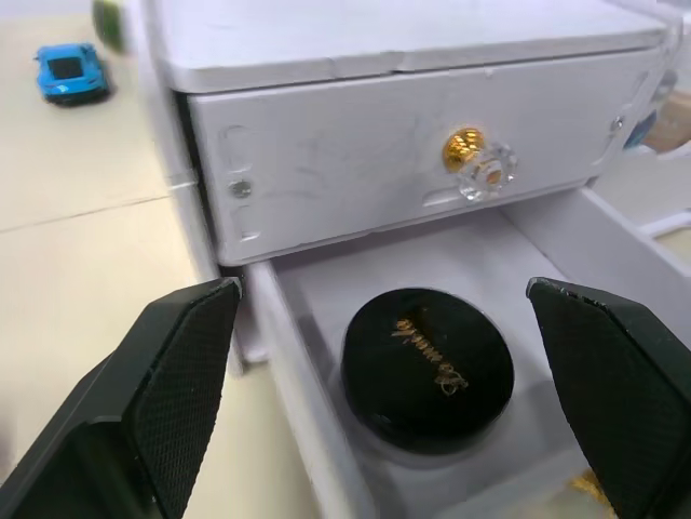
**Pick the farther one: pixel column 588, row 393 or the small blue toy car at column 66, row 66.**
small blue toy car at column 66, row 66

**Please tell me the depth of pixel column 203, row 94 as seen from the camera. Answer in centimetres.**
9.4

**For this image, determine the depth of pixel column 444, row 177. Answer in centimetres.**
13.2

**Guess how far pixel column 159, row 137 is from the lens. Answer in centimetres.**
10.0

